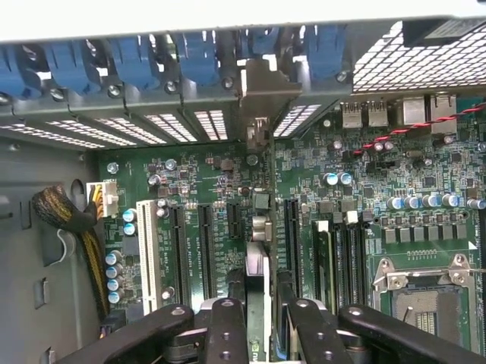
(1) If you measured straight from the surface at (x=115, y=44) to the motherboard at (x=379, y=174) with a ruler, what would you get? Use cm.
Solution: Just about 19.1 centimetres.
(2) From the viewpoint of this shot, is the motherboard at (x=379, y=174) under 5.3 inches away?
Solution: no
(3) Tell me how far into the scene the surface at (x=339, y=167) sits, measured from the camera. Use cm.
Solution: 21.7 centimetres or so.
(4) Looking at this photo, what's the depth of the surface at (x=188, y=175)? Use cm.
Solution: Roughly 21.5 centimetres.
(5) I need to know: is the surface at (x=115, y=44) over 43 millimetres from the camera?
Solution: yes
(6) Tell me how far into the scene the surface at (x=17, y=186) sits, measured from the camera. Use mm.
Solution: Looks like 144 millimetres.
